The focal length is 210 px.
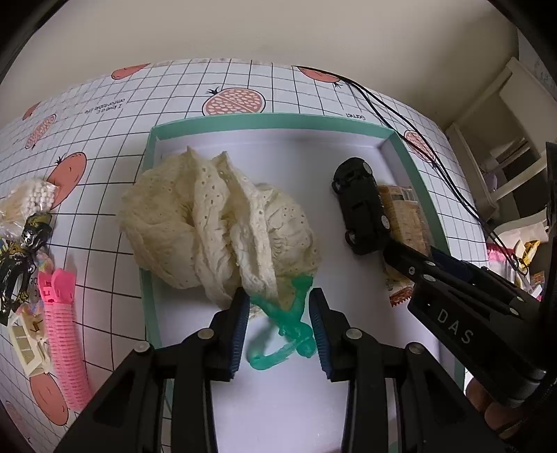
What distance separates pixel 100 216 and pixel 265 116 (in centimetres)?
14.0

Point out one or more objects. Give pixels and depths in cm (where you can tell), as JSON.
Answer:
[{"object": "tan snack packet", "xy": [404, 213], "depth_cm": 13.2}, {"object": "teal-rimmed tray", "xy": [279, 122], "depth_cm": 14.4}, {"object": "crumpled cream lace cloth", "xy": [209, 223]}, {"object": "black toy car", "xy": [362, 209], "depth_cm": 13.0}, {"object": "pink hair roller", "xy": [63, 335]}]

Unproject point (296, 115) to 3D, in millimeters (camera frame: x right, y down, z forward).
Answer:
(15, -94, 142)

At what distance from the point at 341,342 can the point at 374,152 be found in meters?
0.18

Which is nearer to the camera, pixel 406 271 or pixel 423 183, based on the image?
pixel 406 271

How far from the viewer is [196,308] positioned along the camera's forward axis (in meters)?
0.11

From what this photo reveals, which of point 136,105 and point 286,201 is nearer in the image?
point 286,201

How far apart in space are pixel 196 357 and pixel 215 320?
24 millimetres

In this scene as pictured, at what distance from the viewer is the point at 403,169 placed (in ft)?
0.54

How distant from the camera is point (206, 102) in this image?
0.533 ft

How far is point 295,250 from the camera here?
0.11 metres

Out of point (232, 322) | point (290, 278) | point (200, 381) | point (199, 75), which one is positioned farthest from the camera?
point (199, 75)

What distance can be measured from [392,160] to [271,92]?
13.8cm

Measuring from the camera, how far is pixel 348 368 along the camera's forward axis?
0.06m

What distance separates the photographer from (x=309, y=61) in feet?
0.73

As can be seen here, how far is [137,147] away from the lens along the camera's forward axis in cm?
13.5

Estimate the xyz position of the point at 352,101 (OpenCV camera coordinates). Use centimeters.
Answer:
(9.0, -16.6, 20.7)

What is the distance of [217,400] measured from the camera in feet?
0.32
